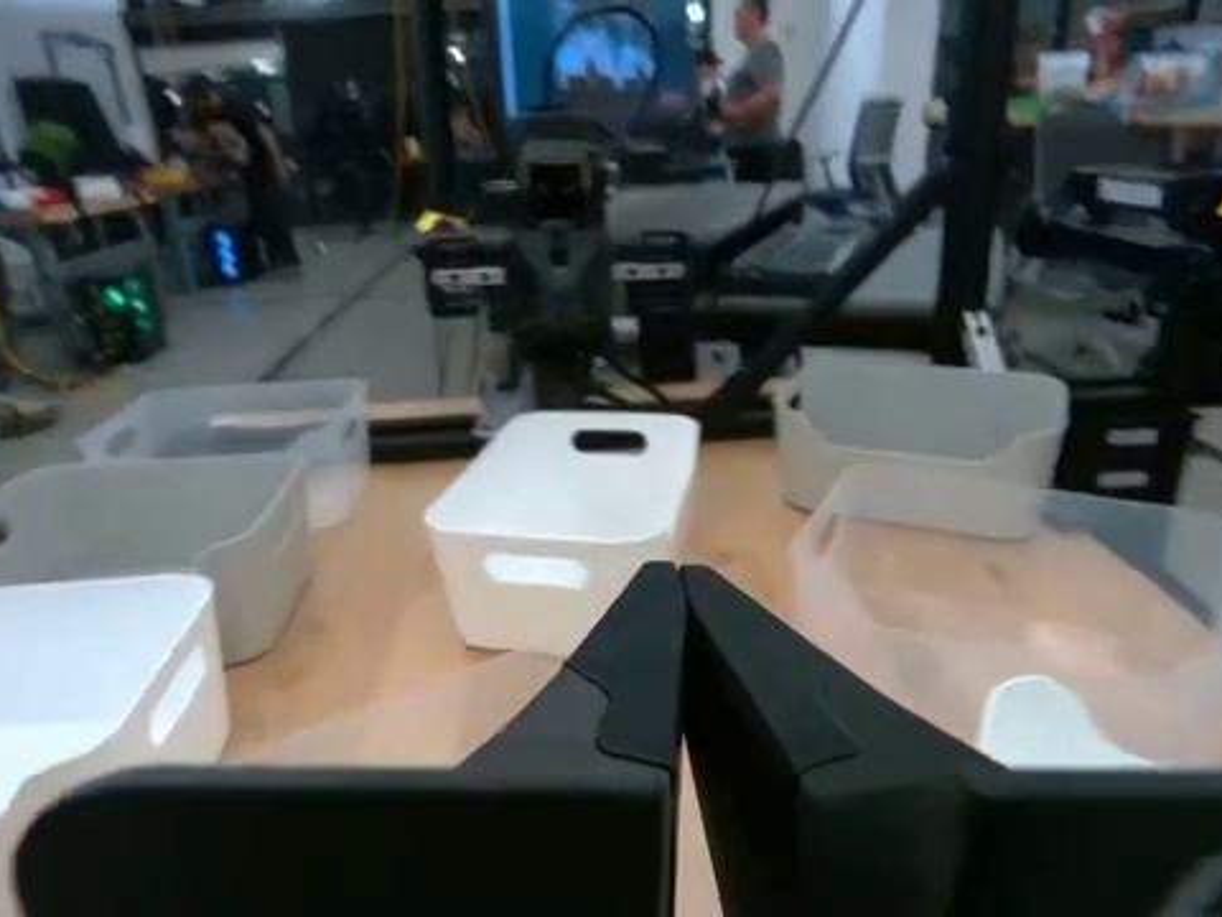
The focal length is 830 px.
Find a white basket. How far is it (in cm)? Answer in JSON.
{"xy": [551, 505], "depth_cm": 61.2}
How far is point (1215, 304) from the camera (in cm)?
77.6
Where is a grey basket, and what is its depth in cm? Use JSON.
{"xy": [189, 513], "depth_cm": 57.1}
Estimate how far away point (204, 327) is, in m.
4.35
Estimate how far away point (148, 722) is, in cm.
33.6
